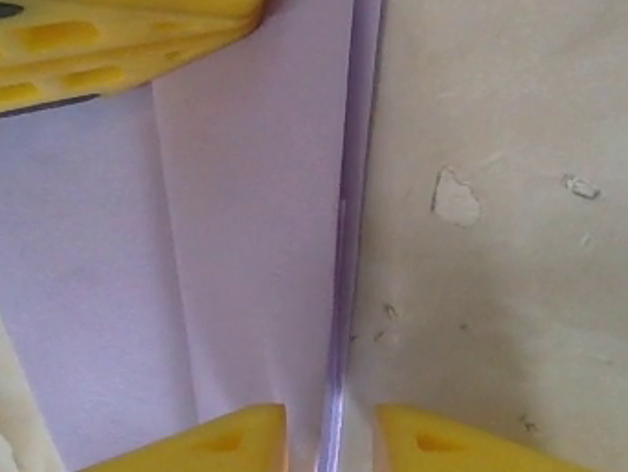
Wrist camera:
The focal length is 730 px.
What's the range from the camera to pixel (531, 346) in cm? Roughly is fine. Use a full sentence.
From the lens, pixel (531, 346) is about 9 cm away.
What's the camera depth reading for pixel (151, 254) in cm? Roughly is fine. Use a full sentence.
Measured from the camera, pixel (151, 254) is 13 cm away.
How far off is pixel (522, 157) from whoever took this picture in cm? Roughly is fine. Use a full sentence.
The distance from the camera to pixel (522, 157) is 9 cm.
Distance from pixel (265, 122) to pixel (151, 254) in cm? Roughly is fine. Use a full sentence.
The 3D distance between pixel (151, 254) and pixel (265, 122) comes to 3 cm.
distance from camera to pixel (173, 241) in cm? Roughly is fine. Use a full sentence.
In camera coordinates, pixel (173, 241) has a depth of 12 cm.
